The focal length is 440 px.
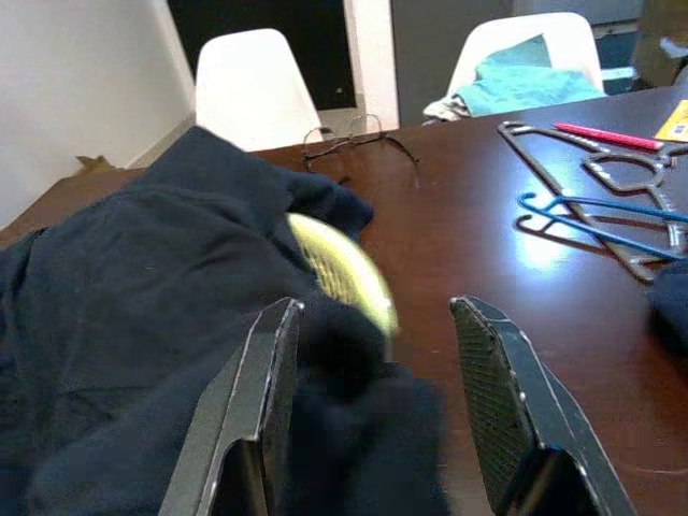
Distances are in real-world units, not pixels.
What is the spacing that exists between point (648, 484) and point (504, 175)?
1.198 ft

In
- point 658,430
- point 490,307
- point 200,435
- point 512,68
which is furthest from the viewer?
point 512,68

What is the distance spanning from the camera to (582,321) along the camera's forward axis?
1.105 feet

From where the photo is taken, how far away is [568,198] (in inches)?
18.06

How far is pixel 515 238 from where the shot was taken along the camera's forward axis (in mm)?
433

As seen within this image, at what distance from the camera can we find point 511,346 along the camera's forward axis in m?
0.084

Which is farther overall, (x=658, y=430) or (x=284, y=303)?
(x=658, y=430)

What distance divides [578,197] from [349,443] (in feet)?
1.345

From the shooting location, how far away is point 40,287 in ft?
0.980

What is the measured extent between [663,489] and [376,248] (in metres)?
0.291

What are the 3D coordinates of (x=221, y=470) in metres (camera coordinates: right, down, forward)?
(-0.018, 0.030, 0.063)

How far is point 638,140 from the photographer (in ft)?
1.753

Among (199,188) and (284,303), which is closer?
(284,303)

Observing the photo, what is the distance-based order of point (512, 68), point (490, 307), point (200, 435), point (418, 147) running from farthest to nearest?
point (512, 68) → point (418, 147) → point (490, 307) → point (200, 435)

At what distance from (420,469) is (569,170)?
1.544 ft

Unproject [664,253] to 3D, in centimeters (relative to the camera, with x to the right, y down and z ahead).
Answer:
(26.6, -0.6, 36.9)

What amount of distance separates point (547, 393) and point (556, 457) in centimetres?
1.1

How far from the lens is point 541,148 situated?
0.569 meters

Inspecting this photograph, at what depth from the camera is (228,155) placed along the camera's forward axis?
1.145 feet

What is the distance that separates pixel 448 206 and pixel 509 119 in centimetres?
25.4

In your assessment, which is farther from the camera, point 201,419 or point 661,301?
point 661,301

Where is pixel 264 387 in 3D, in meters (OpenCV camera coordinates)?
(-0.014, 0.022, 0.076)

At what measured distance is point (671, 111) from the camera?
23.35 inches
